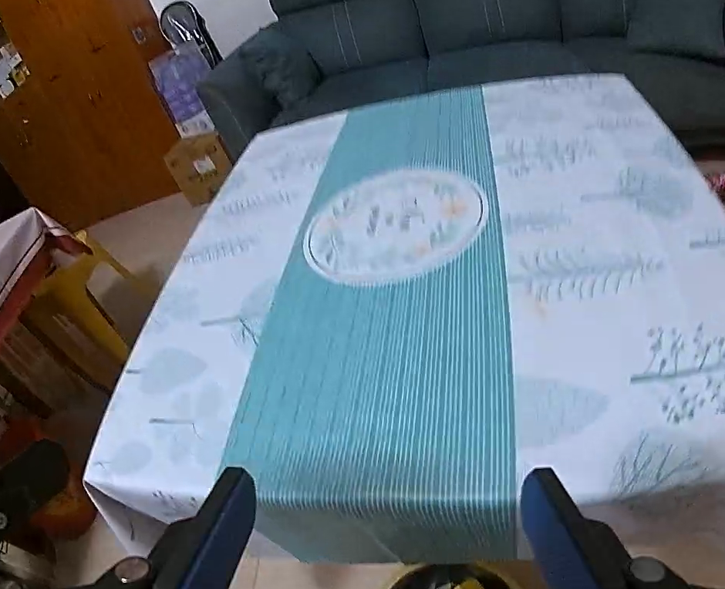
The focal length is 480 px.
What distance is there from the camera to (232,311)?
1.602 feet

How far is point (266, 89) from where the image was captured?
163.9 cm

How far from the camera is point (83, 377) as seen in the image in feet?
4.10

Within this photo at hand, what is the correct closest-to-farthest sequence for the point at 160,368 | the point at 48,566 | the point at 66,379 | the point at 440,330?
1. the point at 440,330
2. the point at 160,368
3. the point at 48,566
4. the point at 66,379

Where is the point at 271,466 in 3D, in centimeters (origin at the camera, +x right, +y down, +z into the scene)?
(-7.0, 13.0, 33.9)

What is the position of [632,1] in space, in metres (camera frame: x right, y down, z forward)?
(1.039, -1.217, 1.395)

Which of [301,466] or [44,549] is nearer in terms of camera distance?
[301,466]

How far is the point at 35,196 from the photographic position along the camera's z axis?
2.57 metres

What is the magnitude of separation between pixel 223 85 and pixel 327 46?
0.56 metres

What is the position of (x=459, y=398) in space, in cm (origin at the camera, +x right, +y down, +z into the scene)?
(7.0, 7.5, 33.3)

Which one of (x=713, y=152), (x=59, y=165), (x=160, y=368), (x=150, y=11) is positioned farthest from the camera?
(x=59, y=165)

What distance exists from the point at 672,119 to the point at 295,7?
1548 mm

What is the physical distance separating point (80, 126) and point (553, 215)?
8.606 feet

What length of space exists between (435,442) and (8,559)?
1.42m

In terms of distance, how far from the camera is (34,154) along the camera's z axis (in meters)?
2.32

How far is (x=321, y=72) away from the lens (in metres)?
1.86

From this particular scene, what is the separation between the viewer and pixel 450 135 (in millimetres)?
616

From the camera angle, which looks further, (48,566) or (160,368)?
(48,566)

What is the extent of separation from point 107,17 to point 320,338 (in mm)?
2252

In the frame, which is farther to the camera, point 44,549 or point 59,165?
point 59,165

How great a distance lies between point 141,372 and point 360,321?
24.9cm

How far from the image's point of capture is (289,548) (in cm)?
39.7

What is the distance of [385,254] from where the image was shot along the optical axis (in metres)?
0.47
